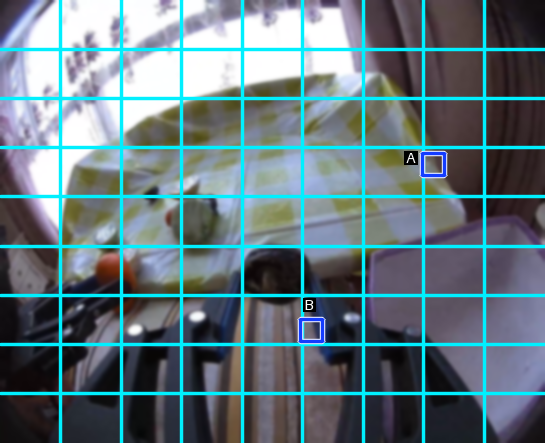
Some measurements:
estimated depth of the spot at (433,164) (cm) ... 26
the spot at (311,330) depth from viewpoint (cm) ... 17
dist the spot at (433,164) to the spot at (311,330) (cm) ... 31
